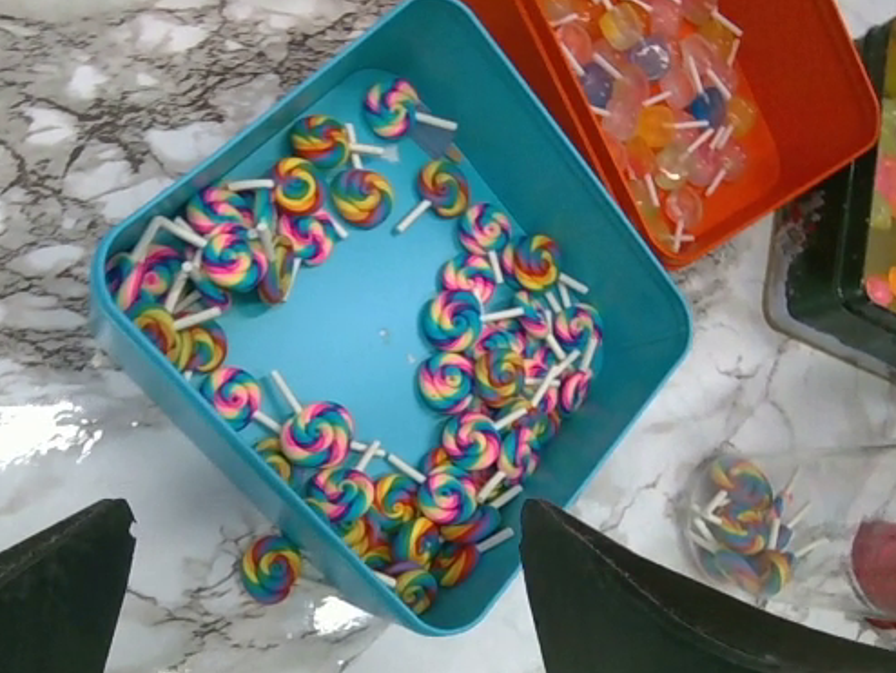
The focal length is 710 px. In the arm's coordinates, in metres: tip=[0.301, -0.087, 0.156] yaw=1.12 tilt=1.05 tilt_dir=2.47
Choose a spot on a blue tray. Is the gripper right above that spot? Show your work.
Blue tray: at (341, 341)
Going straight down, the gripper lands at: (207, 520)
Error right in the picture: about 0.054 m
Error up in the picture: about 0.074 m
Picture right, in the arm's axes = (cos(yaw), sin(yaw)) = (cos(1.12), sin(1.12)) = (0.436, 0.900)
Picture up, in the arm's axes = (-sin(yaw), cos(yaw)) = (-0.900, 0.436)
Move = error right * picture right + error up * picture up = 0.054 * (0.436, 0.900) + 0.074 * (-0.900, 0.436) = (-0.043, 0.081) m
Target = tip + move = (0.301, -0.087) + (-0.043, 0.081) = (0.258, -0.006) m
Length of the move = sqrt((-0.043)^2 + 0.081^2) = 0.092 m
Lined up (within 0.02 m)? 0.092 >= 0.02, so no
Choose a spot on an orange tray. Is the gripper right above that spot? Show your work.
Orange tray: at (798, 60)
Going straight down, the gripper lands at: (207, 520)
Error right in the picture: about 0.305 m
Error up in the picture: about 0.244 m
Picture right, in the arm's axes = (cos(yaw), sin(yaw)) = (cos(1.12), sin(1.12)) = (0.436, 0.900)
Picture up, in the arm's axes = (-sin(yaw), cos(yaw)) = (-0.900, 0.436)
Move = error right * picture right + error up * picture up = 0.305 * (0.436, 0.900) + 0.244 * (-0.900, 0.436) = (-0.087, 0.381) m
Target = tip + move = (0.301, -0.087) + (-0.087, 0.381) = (0.214, 0.294) m
Length of the move = sqrt((-0.087)^2 + 0.381^2) = 0.391 m
Lined up (within 0.02 m)? 0.391 >= 0.02, so no
